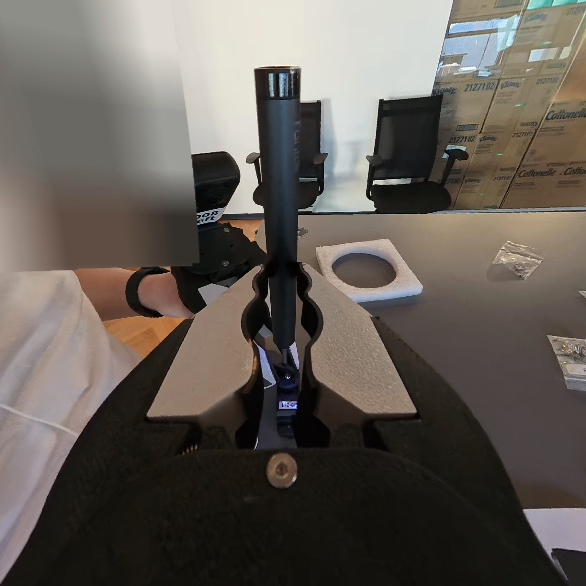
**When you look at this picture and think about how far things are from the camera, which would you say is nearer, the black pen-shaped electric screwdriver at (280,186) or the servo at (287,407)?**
The black pen-shaped electric screwdriver is closer to the camera.

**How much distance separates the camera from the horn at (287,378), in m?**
Roughly 0.223 m from the viewpoint.

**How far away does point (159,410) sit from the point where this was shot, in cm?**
6.5 cm, roughly.

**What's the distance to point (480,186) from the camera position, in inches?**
Close to 95.1 in.

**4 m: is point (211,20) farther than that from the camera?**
no

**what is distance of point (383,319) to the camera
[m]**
0.316 m.

